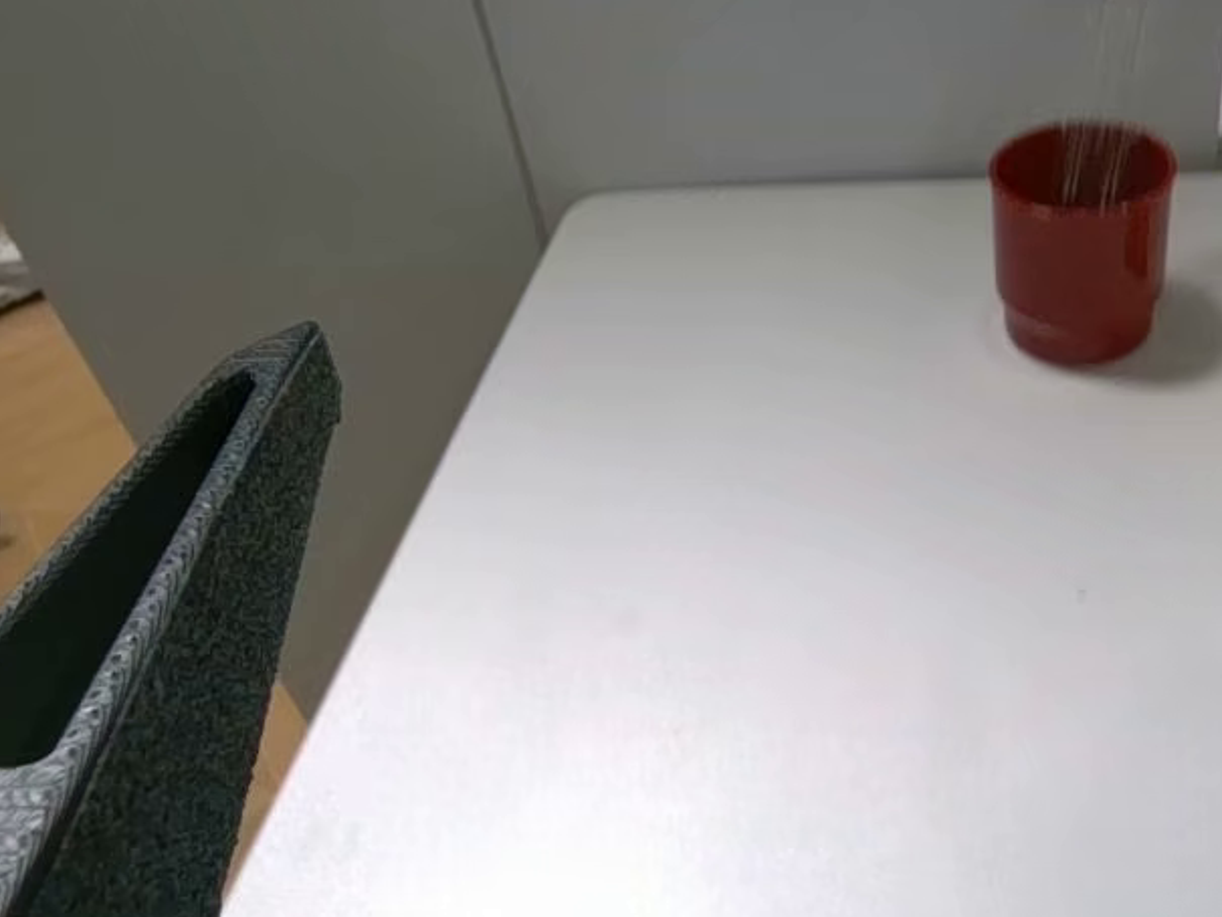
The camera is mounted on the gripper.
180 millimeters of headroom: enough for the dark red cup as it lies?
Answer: Yes
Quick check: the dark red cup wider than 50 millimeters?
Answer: Yes
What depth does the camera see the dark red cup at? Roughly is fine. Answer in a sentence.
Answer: The dark red cup appears at a camera distance of 620 millimeters.
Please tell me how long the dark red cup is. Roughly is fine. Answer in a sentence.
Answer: At its longest, the dark red cup measures roughly 112 millimeters.
